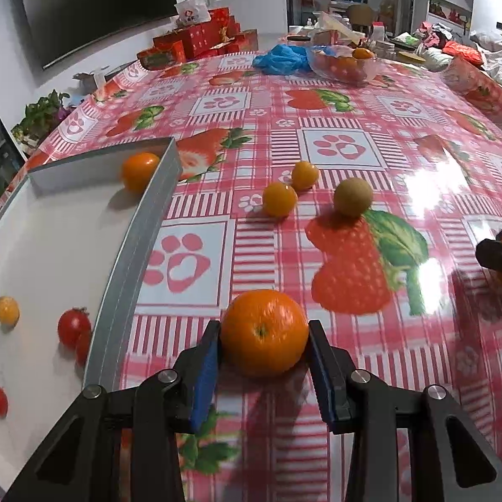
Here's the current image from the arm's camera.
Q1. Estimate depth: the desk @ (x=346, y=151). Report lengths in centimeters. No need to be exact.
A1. 21

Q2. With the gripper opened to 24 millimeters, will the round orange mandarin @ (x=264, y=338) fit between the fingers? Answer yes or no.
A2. No.

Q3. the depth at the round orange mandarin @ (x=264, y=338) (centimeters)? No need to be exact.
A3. 10

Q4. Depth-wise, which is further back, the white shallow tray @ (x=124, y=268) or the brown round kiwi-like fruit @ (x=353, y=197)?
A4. brown round kiwi-like fruit

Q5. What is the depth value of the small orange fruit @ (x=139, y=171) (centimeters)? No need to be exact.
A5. 17

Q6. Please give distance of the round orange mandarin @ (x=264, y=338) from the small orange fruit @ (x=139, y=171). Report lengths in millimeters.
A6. 156

